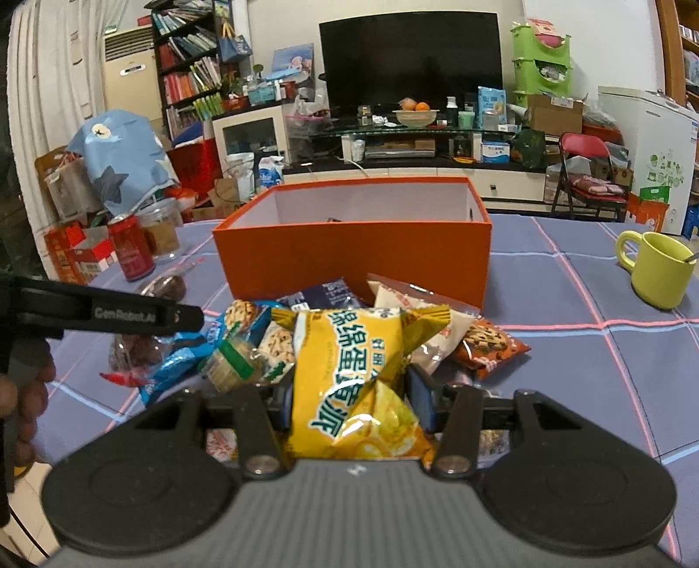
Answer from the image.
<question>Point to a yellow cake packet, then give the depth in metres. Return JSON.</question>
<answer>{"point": [350, 376], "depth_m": 0.10}</answer>
